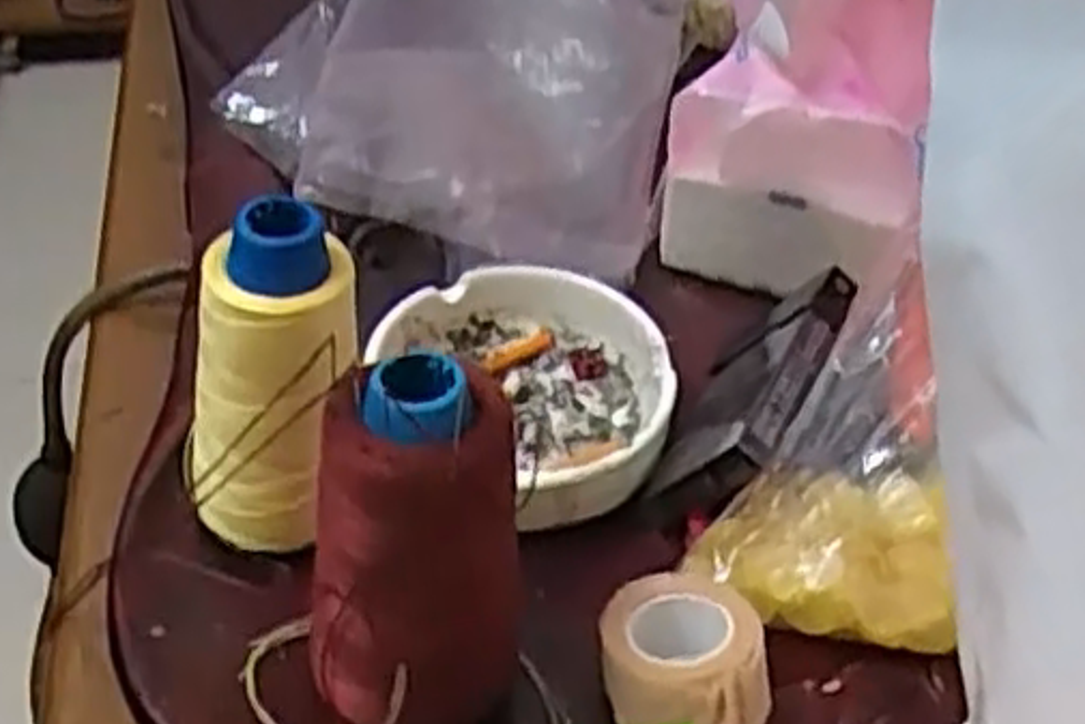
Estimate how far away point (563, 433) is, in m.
0.462
